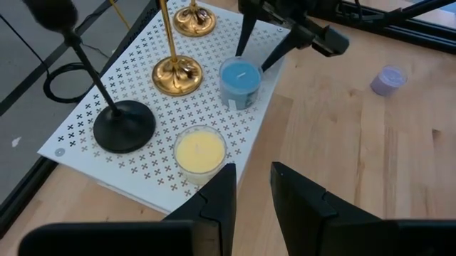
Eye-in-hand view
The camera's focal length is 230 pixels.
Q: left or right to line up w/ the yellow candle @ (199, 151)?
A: left
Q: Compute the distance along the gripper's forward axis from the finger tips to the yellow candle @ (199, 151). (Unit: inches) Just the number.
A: 4.0
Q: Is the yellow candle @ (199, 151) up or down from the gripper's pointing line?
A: down
